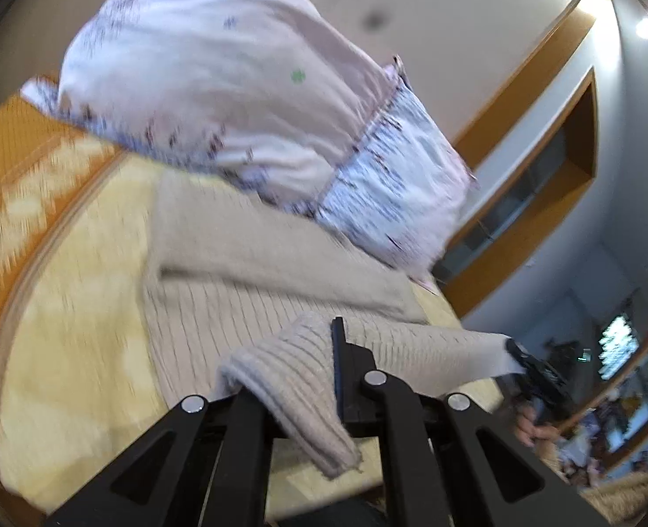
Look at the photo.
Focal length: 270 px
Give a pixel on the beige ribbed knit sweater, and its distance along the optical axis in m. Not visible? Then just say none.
248,290, 0.269 m

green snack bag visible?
No.

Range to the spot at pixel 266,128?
0.365 m.

